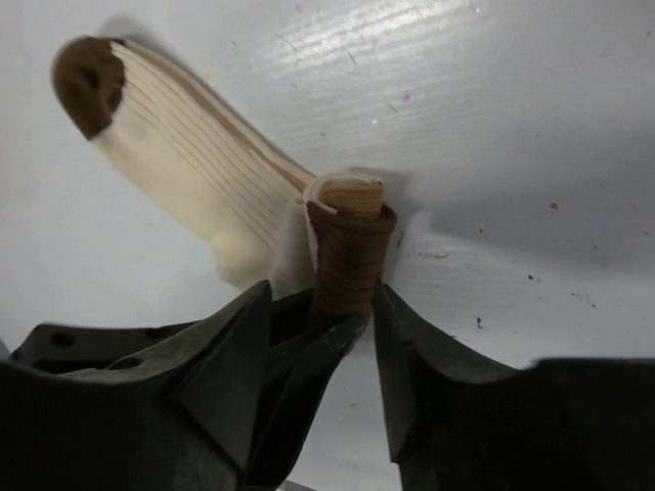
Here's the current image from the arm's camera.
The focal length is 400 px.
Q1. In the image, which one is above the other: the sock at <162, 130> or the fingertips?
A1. the sock at <162, 130>

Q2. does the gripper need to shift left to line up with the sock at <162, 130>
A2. yes

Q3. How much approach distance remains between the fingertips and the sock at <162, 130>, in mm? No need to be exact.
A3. 101 millimeters

